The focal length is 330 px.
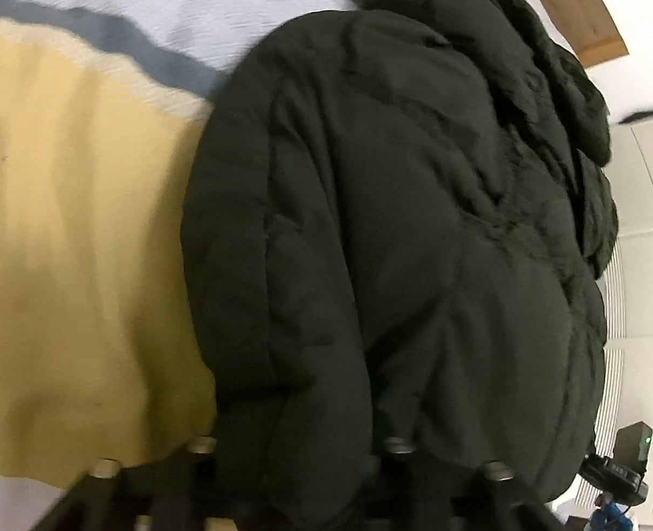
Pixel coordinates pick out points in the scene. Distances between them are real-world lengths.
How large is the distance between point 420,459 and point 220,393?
0.066 meters

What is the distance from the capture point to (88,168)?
0.100m

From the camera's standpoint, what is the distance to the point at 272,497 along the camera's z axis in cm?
6.5

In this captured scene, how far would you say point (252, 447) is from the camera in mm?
79

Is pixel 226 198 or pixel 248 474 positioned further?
pixel 226 198

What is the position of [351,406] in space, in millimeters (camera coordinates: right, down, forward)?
(7, 38, 86)

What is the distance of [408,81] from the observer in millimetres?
138

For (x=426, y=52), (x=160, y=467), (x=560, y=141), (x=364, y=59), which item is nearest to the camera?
(x=160, y=467)

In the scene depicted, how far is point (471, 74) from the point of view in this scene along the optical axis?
0.179 metres

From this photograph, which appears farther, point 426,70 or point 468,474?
point 426,70

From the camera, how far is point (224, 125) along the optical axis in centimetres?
11.8

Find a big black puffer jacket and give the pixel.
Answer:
(402,208)

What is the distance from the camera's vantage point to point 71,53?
0.308 ft

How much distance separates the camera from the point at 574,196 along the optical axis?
26.7 centimetres

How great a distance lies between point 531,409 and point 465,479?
0.379ft

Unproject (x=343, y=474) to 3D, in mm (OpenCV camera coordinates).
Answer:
(5, 51, 71)

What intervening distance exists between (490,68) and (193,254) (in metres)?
0.264
